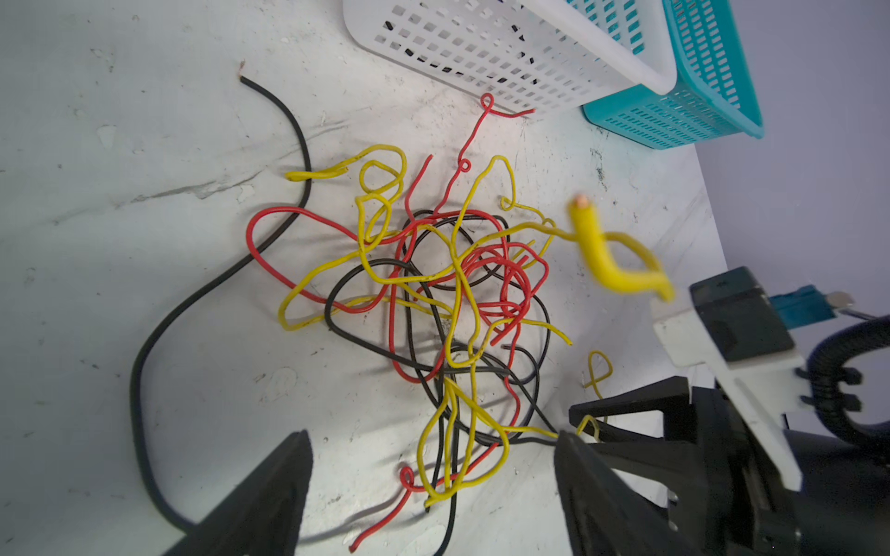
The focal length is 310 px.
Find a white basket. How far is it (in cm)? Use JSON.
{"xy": [551, 59], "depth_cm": 21.1}
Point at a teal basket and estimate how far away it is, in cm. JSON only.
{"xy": [709, 109], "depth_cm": 30.9}
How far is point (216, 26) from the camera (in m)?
0.171
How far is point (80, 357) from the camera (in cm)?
12.2
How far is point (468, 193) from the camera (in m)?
0.246
